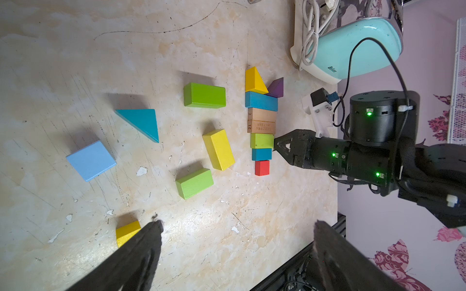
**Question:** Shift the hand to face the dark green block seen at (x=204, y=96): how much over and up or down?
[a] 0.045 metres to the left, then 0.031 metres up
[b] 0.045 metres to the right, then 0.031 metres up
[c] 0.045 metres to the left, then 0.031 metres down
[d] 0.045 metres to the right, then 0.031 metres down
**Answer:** [a] 0.045 metres to the left, then 0.031 metres up

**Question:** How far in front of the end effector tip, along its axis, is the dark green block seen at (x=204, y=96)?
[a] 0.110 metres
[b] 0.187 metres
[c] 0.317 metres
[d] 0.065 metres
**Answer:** [b] 0.187 metres

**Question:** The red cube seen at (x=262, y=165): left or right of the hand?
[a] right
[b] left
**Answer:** [a] right

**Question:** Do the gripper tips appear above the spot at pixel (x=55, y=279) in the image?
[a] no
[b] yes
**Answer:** [b] yes

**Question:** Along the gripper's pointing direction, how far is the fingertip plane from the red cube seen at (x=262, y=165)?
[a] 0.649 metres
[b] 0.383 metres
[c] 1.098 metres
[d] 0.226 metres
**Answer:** [d] 0.226 metres

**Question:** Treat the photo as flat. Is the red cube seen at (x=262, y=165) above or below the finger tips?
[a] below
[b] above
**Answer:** [b] above

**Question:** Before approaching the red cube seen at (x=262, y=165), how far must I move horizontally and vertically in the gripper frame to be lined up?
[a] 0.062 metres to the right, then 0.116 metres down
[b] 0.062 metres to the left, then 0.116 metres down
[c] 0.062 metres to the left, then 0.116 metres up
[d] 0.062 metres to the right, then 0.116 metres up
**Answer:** [a] 0.062 metres to the right, then 0.116 metres down

